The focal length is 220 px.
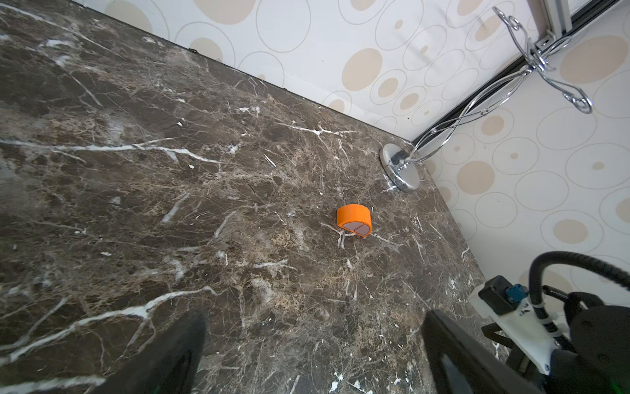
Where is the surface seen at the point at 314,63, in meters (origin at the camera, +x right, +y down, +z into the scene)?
(0.006, -0.283, 0.496)

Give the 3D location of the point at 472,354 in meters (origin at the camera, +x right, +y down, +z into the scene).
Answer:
(0.050, 0.046, 0.069)

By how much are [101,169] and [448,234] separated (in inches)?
28.86

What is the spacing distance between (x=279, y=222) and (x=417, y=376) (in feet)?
0.983

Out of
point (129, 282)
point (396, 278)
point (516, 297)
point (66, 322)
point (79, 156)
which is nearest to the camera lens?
point (66, 322)

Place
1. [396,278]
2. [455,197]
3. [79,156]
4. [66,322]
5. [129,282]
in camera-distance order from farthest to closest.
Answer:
[455,197] → [396,278] → [79,156] → [129,282] → [66,322]

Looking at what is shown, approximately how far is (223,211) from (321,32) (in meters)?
0.395

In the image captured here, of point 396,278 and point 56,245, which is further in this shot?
point 396,278

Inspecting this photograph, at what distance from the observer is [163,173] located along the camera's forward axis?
9.96 inches

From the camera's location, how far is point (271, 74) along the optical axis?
486 millimetres

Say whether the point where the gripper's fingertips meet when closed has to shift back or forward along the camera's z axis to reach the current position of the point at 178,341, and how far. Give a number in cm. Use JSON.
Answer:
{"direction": "back", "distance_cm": 1.9}

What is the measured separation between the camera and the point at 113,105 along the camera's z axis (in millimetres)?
256

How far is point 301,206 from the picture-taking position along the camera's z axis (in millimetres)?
352

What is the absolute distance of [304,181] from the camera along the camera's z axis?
38.4cm

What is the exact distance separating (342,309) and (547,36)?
2.708 feet

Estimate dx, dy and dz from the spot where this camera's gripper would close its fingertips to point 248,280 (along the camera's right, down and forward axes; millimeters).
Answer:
(-73, 39, 157)

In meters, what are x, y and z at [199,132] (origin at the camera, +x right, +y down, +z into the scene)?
(-0.156, -0.084, 0.307)

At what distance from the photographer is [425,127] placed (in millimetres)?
814

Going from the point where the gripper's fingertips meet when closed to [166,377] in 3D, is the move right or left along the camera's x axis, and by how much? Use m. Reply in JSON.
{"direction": "left", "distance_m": 0.047}

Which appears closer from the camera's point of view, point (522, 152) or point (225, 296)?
point (225, 296)

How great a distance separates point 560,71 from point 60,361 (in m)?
1.022

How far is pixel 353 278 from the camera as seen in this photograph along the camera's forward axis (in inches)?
13.61

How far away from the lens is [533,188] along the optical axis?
0.618m

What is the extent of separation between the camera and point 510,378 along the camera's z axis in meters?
0.061

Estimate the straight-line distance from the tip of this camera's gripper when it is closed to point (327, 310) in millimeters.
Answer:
219

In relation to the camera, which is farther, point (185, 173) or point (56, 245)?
point (185, 173)

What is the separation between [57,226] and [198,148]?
0.496ft
